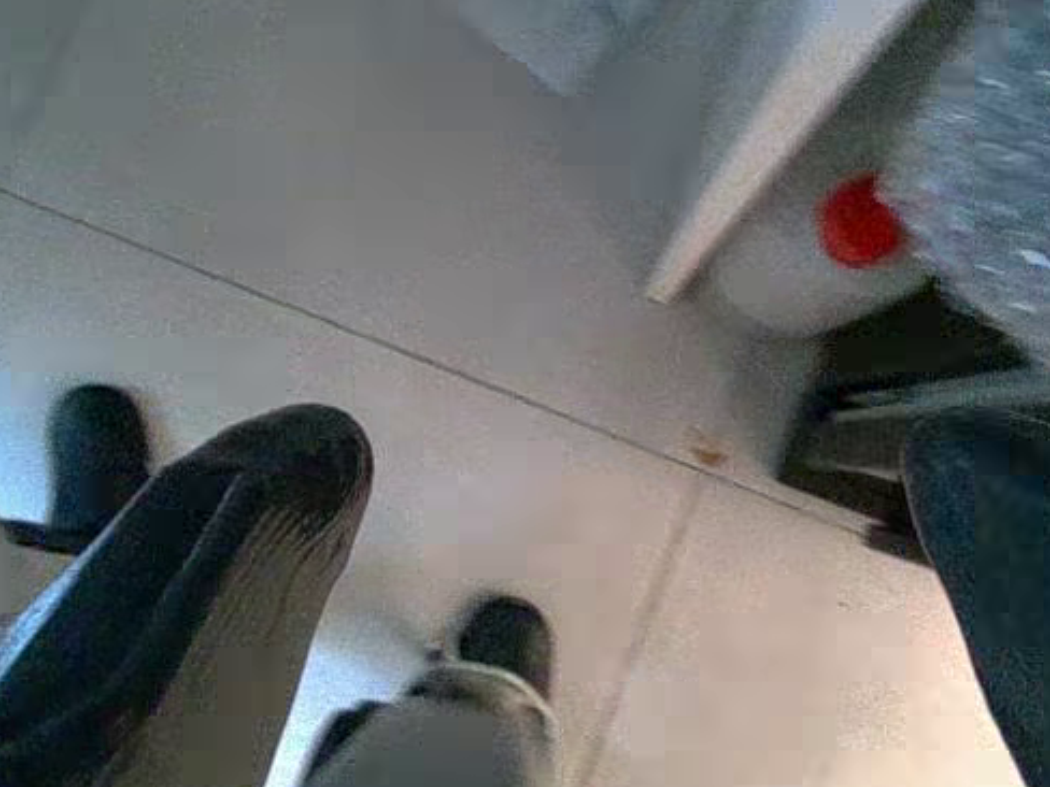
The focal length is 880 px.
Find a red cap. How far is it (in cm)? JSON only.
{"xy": [859, 231], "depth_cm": 44.0}
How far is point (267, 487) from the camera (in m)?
0.07
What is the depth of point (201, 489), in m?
0.07
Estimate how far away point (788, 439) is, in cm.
64.9
